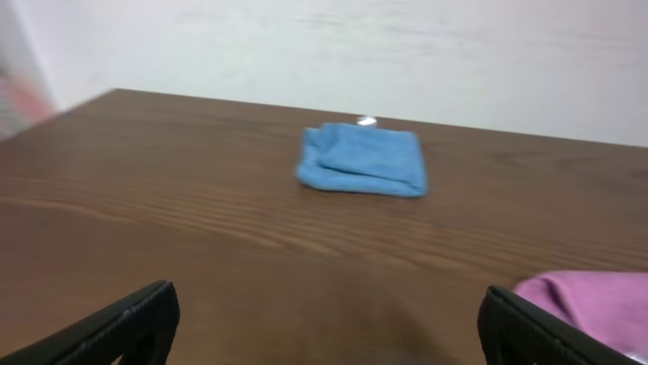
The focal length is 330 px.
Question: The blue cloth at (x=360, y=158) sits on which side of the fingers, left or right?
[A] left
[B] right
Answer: [B]

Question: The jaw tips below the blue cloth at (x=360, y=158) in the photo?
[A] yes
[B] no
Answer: [A]

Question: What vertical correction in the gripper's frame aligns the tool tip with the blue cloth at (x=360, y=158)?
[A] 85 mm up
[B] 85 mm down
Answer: [B]

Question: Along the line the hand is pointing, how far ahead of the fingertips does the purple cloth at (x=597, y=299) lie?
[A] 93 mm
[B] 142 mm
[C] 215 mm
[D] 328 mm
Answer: [B]

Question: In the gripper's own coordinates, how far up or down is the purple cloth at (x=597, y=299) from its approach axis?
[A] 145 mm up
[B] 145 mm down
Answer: [B]

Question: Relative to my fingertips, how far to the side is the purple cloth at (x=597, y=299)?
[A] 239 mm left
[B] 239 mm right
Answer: [B]

